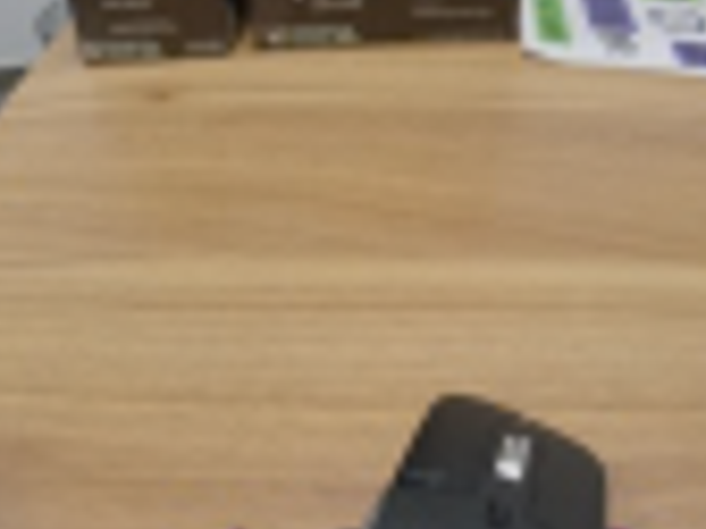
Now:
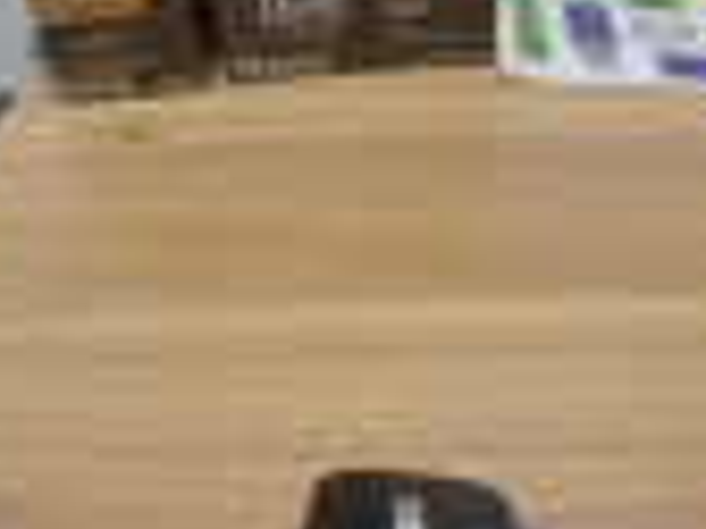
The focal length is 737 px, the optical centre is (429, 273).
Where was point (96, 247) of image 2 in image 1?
[123, 201]
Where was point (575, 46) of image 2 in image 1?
[593, 29]
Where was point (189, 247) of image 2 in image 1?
[217, 203]
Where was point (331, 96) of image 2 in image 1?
[357, 66]
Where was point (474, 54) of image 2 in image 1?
[497, 32]
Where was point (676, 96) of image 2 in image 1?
[691, 82]
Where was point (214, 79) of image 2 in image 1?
[240, 46]
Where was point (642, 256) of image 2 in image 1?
[660, 228]
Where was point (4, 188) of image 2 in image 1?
[28, 143]
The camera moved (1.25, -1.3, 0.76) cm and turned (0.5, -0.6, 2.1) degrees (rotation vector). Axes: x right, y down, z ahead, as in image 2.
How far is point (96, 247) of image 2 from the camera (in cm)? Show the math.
In image 1: (123, 201)
Lens distortion: too large to triangulate
Depth ≈ 30.1 cm
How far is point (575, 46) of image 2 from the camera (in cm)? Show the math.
In image 1: (593, 29)
Lens distortion: too large to triangulate
Depth ≈ 41.1 cm
